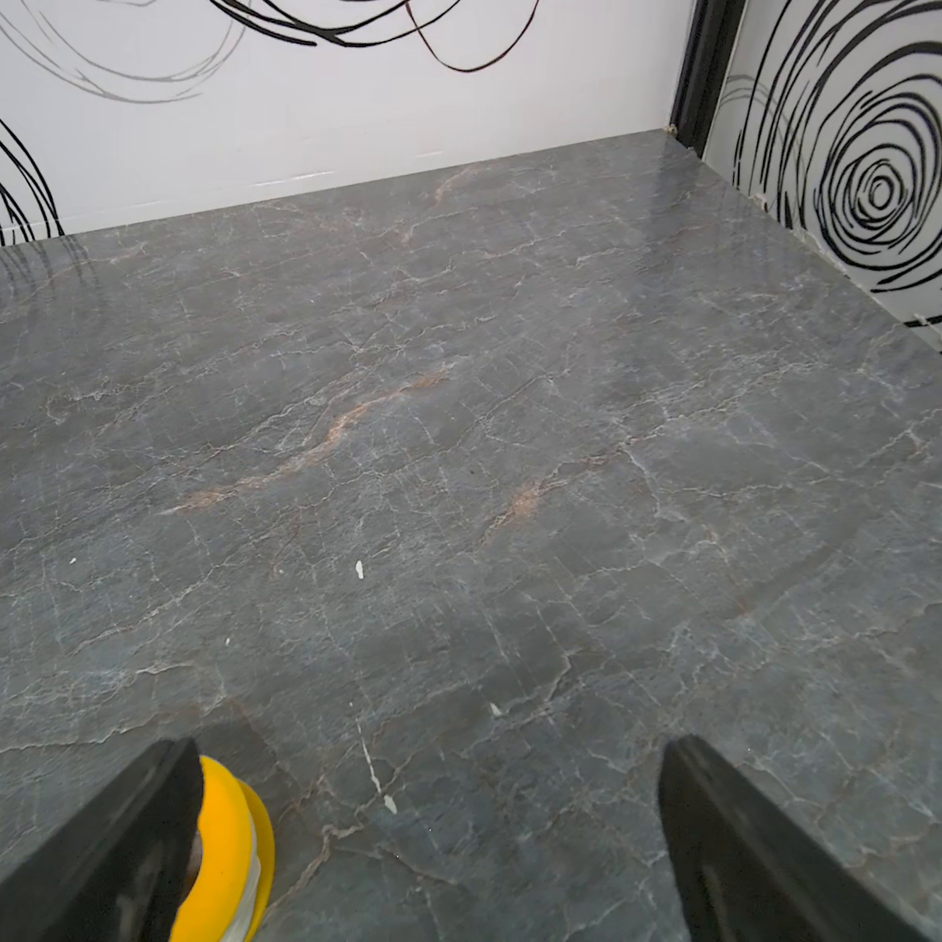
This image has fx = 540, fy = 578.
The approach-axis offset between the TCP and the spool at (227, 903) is 0.023 m.
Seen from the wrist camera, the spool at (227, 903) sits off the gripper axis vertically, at 0.090 m down.
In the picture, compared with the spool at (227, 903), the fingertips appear higher.
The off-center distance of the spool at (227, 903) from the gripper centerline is 0.059 m to the left.
